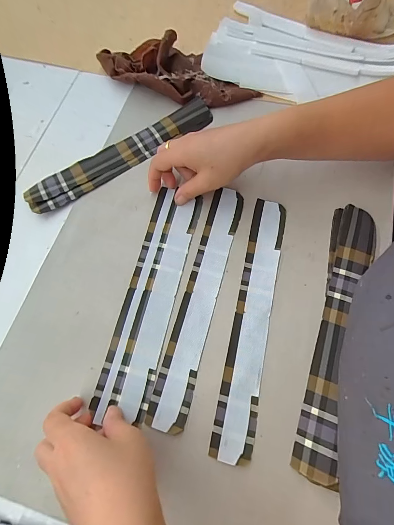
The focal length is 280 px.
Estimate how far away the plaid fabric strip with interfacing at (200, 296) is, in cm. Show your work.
Edges: (231, 189), (162, 431)
Actual size ≈ 26.6 cm
Size in pixels = sqrt((231 - 162)^2 + (431 - 189)^2) = 252 px
Depth = focal length * actual size / size in pixels = 280 * 26.6 / 252 = 29.6 cm
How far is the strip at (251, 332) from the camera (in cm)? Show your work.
Edges: (276, 203), (227, 465)
Actual size ≈ 27.1 cm
Size in pixels = sqrt((276 - 227)^2 + (465 - 203)^2) = 267 px
Depth = focal length * actual size / size in pixels = 280 * 27.1 / 267 = 28.4 cm
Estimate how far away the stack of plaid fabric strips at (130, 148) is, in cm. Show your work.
Edges: (28, 206), (209, 109)
Actual size ≈ 27.1 cm
Size in pixels = sqrt((209 - 28)^2 + (206 - 109)^2) = 205 px
Depth = focal length * actual size / size in pixels = 280 * 27.1 / 205 = 37.0 cm
